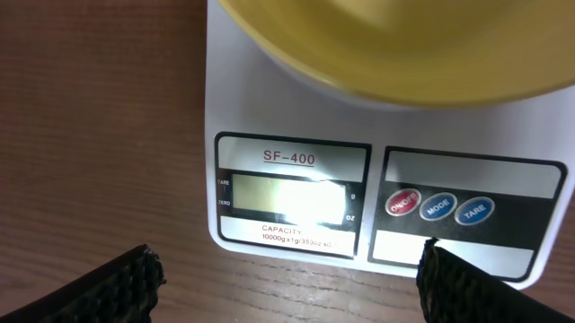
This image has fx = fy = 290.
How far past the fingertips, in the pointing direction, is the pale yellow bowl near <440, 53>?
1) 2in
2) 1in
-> 2) 1in
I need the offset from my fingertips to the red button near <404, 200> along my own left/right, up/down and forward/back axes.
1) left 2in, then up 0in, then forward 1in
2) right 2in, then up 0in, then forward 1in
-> 2) right 2in, then up 0in, then forward 1in
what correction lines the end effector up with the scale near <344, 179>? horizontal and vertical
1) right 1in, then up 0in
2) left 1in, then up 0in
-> 1) right 1in, then up 0in
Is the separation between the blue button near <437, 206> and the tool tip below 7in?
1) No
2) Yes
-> 2) Yes
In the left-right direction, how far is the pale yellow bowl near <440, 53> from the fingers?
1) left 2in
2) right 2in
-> 2) right 2in
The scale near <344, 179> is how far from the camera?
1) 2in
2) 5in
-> 2) 5in
